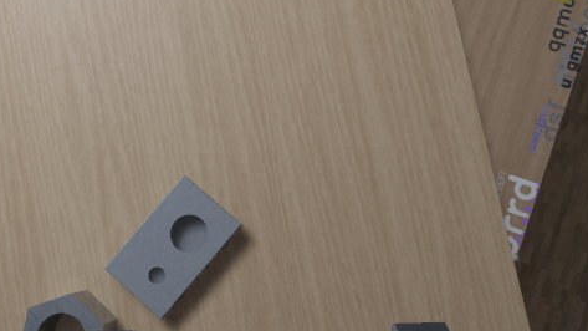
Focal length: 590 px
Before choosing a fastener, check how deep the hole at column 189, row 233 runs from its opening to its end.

0.006 meters

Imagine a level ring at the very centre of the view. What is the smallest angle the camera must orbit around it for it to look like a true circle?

8 deg

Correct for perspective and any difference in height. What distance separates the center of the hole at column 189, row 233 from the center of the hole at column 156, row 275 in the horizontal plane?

0.026 meters

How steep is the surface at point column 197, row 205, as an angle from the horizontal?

0 deg

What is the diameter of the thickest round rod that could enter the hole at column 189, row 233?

0.020 meters

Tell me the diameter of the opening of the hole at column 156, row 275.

0.009 meters

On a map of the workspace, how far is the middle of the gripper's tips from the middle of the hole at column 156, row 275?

0.069 meters

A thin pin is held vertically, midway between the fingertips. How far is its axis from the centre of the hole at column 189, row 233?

0.060 meters

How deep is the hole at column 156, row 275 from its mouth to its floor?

0.004 meters

